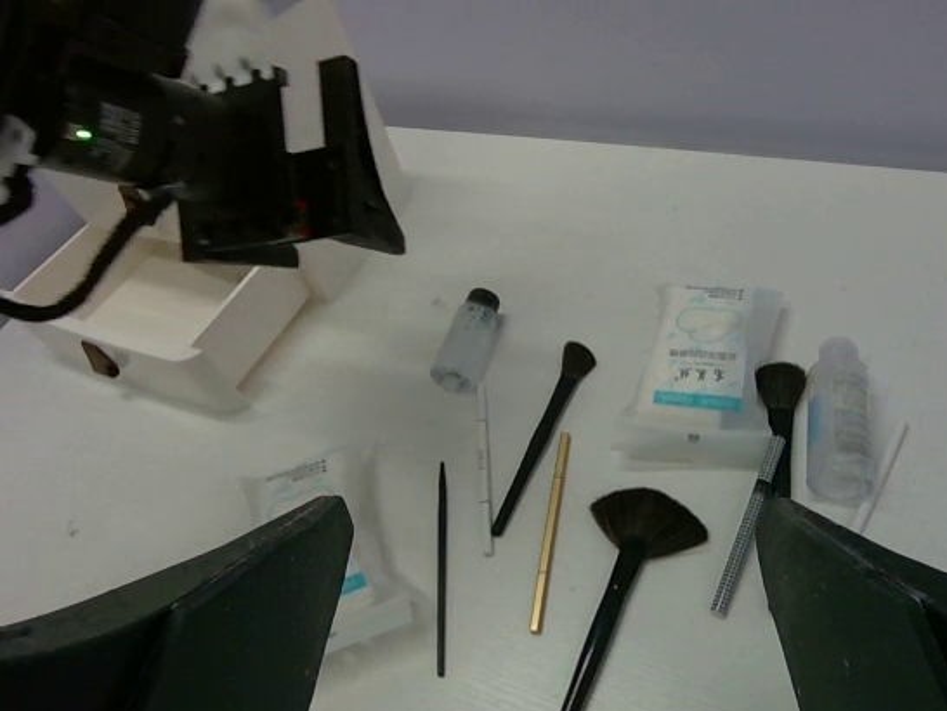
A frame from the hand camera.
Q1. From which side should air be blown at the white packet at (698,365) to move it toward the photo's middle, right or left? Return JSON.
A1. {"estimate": "right"}

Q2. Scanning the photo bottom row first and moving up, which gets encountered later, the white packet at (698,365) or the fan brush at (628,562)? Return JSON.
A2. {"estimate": "the white packet"}

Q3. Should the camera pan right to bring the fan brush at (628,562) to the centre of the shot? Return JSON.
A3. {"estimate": "yes"}

